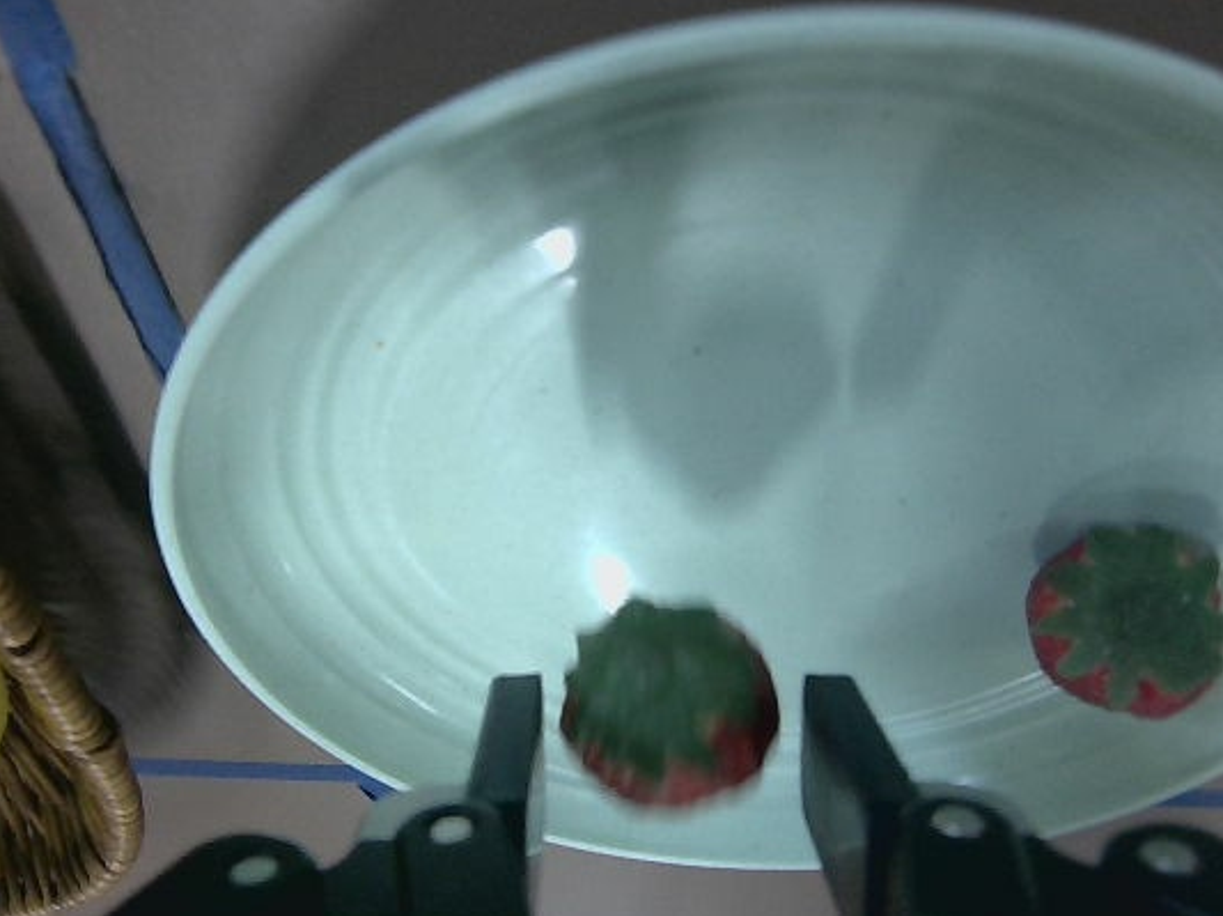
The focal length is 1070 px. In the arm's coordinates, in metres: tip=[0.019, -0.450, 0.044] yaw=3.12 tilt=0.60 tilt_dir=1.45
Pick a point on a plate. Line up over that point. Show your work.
Plate: pixel (788, 320)
Where the gripper would land: (675, 729)
Offset right in the image: about 0.014 m
Offset up in the image: about 0.045 m
Image right, in the arm's axes = (cos(yaw), sin(yaw)) = (cos(3.12), sin(3.12)) = (-1.000, 0.022)
Image up, in the arm's axes = (-sin(yaw), cos(yaw)) = (-0.022, -1.000)
Move = offset right * image right + offset up * image up = 0.014 * (-1.000, 0.022) + 0.045 * (-0.022, -1.000) = (-0.015, -0.045) m
New position = tip + move = (0.019, -0.450) + (-0.015, -0.045) = (0.004, -0.495) m
Distance to move = sqrt((-0.015)^2 + (-0.045)^2) = 0.047 m
Lined up already (within 0.02 m)? 0.047 >= 0.02, so no
